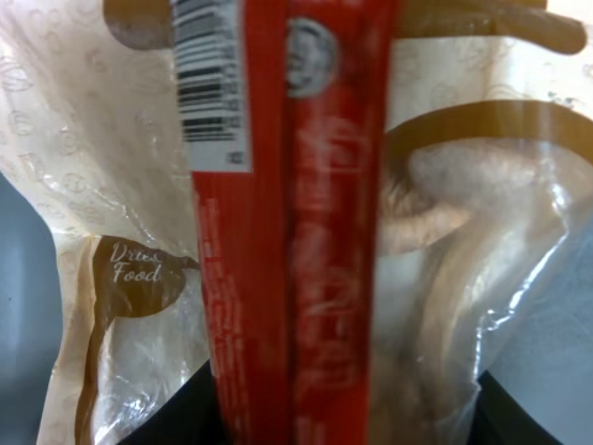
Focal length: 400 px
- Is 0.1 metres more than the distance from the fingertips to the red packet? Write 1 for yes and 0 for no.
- 1
